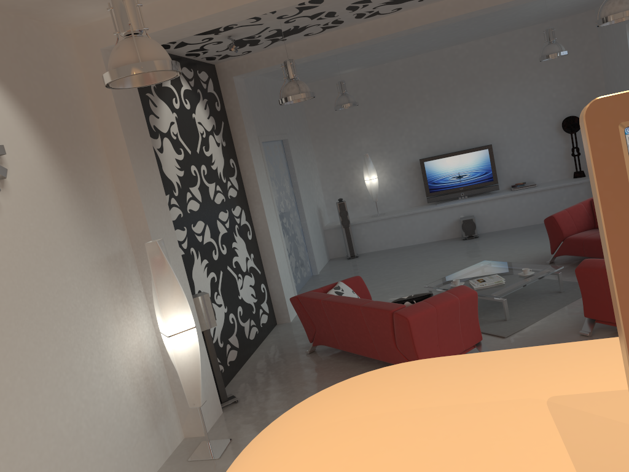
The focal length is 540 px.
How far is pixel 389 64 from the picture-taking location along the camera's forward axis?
34.6 feet

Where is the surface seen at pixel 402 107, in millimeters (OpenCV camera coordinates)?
(1710, -2515, 10644)

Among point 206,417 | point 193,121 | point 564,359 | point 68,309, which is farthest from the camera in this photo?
point 193,121

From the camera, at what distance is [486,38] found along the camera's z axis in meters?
10.1

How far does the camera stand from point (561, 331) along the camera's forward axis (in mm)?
5218

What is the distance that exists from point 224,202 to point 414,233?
198 inches

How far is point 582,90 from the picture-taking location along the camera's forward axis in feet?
32.4

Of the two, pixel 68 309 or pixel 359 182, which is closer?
pixel 68 309

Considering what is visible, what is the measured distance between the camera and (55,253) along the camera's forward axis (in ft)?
12.0

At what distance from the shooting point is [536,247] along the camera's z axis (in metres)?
8.36

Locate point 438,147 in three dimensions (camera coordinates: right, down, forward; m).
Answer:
(2.43, -1.72, 10.65)

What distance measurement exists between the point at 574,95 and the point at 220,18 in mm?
8019

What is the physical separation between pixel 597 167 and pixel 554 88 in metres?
10.8

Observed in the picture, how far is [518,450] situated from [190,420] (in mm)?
4407

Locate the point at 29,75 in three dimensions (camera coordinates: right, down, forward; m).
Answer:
(-1.94, -1.09, 3.71)

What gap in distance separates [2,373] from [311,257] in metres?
6.93

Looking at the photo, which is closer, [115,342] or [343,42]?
[115,342]

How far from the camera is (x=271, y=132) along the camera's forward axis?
8.69 meters

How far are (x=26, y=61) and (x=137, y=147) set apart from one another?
1033 mm

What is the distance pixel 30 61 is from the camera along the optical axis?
3.75 metres

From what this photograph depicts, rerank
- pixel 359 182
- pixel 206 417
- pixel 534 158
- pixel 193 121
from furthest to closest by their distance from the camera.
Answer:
pixel 359 182, pixel 534 158, pixel 193 121, pixel 206 417

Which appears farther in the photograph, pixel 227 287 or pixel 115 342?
pixel 227 287

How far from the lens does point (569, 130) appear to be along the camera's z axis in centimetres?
987
